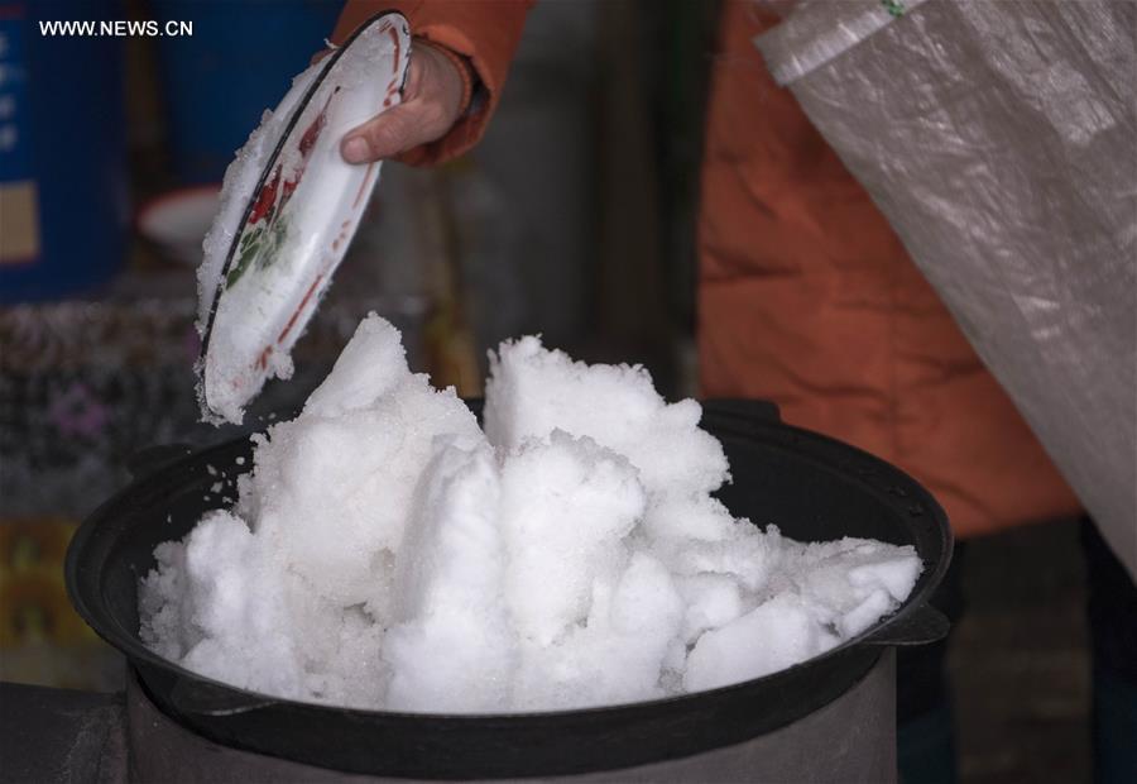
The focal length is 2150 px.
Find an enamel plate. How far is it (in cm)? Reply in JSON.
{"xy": [292, 215], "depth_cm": 146.8}
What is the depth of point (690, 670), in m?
1.345
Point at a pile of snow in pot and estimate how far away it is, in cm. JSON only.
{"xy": [500, 549], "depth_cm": 130.0}
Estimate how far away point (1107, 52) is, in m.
1.489
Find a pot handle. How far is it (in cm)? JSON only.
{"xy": [214, 699], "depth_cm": 120.1}
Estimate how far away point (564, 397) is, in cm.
146.0
